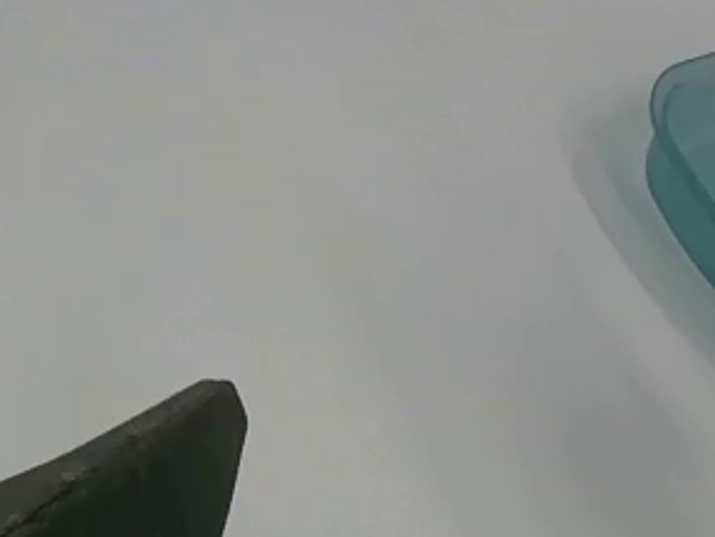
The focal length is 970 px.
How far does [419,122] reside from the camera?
0.718m

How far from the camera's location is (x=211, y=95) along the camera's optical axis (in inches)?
27.03

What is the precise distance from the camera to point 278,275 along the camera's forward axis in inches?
24.42

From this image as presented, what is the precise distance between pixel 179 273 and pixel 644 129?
0.395 m

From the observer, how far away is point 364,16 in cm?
76.5

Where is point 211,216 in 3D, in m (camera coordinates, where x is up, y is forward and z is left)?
(0.032, 0.633, 0.089)

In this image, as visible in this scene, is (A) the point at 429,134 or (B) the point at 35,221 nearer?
(B) the point at 35,221

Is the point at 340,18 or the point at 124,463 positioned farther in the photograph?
the point at 340,18

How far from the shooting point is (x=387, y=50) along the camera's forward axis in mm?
750

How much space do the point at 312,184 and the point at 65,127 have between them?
15.6 centimetres

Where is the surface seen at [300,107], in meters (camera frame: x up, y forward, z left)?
(0.113, 0.699, 0.038)

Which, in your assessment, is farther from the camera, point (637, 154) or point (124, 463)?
point (637, 154)

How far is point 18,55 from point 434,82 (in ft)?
0.934

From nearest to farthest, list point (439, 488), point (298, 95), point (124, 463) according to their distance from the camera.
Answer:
1. point (124, 463)
2. point (439, 488)
3. point (298, 95)

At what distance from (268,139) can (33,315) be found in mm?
194

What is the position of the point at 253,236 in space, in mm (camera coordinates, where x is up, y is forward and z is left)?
(20, 631, 63)

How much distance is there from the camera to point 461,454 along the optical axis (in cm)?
57.9

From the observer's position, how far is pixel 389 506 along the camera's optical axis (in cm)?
55.3

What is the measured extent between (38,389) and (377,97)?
0.315 m

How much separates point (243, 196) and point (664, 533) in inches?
13.52

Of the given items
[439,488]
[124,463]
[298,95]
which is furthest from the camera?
[298,95]

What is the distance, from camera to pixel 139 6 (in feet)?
2.355

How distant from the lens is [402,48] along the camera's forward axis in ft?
2.481
